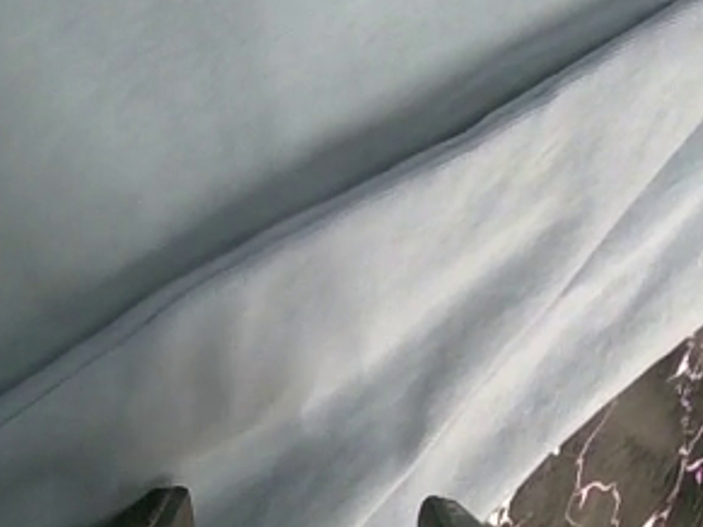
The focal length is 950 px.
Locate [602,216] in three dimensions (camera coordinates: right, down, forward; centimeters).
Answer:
(5.3, -0.9, 20.4)

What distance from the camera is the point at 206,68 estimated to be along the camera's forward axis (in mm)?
126

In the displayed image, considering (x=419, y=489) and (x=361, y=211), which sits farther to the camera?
(x=419, y=489)

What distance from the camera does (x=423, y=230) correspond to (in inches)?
6.45

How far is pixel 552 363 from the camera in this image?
22.2cm

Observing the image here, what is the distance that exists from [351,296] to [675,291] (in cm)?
13.0

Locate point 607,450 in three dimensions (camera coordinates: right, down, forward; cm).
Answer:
(7.8, 5.7, 28.6)

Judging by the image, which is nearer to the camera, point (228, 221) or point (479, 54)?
point (228, 221)

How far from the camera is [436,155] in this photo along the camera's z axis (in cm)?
16.1

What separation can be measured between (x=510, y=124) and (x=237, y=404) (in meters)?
0.069

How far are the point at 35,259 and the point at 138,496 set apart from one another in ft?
0.138

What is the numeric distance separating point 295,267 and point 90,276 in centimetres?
3.4

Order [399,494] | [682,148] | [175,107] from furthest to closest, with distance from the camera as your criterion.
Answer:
[682,148] → [399,494] → [175,107]

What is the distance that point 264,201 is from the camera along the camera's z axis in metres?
0.142

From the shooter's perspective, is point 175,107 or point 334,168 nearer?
point 175,107

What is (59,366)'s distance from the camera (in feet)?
0.406

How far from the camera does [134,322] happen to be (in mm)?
129

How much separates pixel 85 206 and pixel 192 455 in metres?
0.045

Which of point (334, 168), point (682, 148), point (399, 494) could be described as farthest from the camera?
point (682, 148)

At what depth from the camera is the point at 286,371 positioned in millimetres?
152

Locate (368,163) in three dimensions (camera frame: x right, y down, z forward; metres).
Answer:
(0.002, -0.016, 0.155)

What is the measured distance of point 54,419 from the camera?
0.123 metres

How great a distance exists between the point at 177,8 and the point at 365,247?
5.2cm
